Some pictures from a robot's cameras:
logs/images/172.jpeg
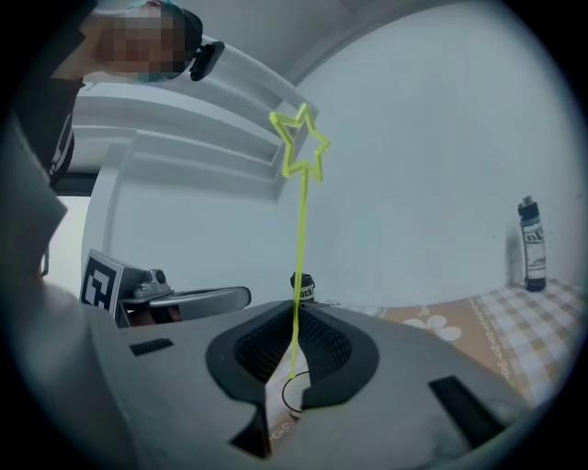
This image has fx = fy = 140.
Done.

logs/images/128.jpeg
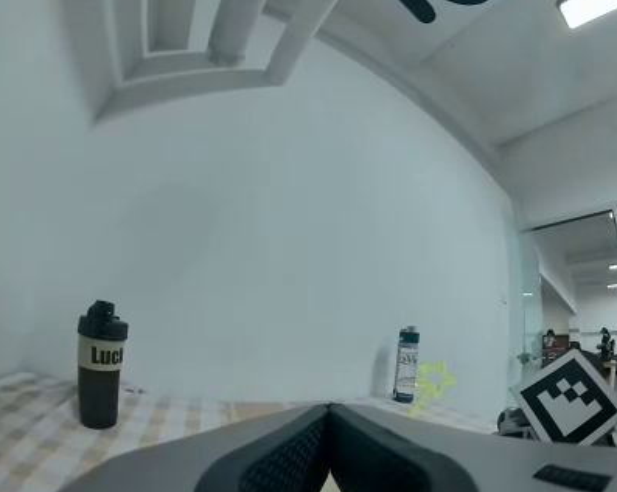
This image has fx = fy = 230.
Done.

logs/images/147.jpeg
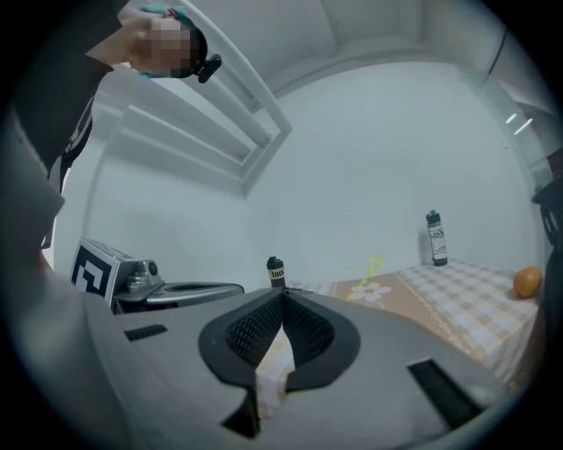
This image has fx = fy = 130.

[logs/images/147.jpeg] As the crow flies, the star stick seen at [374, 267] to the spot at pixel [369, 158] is 63.4 centimetres.
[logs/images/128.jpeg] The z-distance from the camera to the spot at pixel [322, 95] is 97.4 centimetres.
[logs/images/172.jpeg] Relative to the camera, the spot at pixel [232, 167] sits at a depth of 84.6 centimetres.
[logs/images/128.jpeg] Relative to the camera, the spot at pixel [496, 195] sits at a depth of 166.7 centimetres.
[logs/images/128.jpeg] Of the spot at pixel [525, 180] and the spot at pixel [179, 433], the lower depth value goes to the spot at pixel [179, 433].
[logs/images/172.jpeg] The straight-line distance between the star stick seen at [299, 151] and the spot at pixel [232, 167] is 45.9 centimetres.
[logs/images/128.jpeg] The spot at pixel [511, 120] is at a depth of 206.0 centimetres.
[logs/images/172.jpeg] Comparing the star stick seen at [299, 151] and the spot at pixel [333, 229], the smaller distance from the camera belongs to the spot at pixel [333, 229].
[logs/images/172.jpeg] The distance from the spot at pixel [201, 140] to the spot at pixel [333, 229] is 101.9 centimetres.
